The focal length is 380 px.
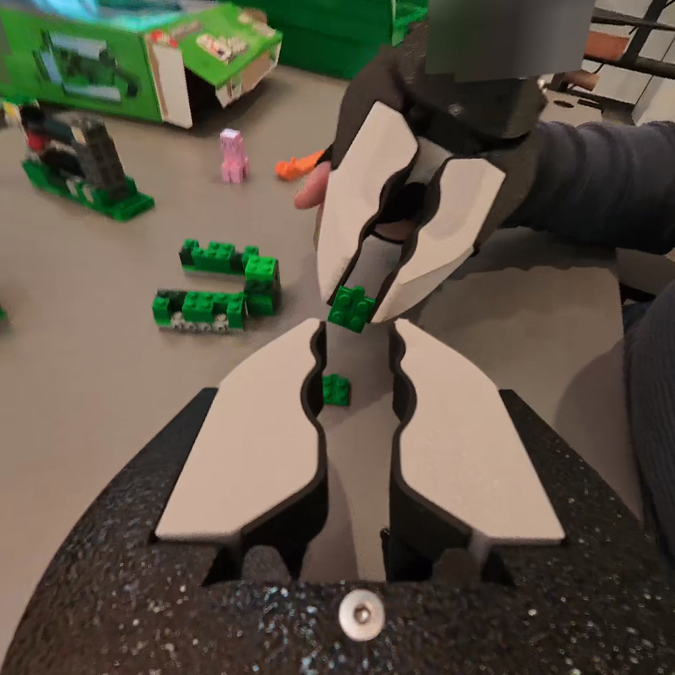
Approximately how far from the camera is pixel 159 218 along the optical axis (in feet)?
1.003

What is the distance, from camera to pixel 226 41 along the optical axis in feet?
1.446

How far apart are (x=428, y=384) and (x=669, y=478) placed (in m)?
0.145

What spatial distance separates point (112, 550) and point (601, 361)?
0.903ft

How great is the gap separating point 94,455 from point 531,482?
180mm

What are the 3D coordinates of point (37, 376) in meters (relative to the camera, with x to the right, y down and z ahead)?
(-0.150, 0.021, 0.199)

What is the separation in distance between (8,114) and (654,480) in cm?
45.6

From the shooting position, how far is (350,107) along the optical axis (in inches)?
6.73

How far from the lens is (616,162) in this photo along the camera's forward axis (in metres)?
0.283

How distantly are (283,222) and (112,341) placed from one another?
6.31 inches

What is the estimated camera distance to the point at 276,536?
0.067 metres

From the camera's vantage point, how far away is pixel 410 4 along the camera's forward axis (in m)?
0.666

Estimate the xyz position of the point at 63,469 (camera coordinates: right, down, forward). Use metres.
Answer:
(-0.117, 0.058, 0.168)

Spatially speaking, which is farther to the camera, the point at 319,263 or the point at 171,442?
the point at 319,263

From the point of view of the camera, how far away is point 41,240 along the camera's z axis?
0.274m

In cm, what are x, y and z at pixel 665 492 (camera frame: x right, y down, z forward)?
(14.3, 6.8, 15.5)

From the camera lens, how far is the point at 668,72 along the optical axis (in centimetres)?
205.2

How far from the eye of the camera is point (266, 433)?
0.270ft

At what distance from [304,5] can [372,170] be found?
1.841 feet
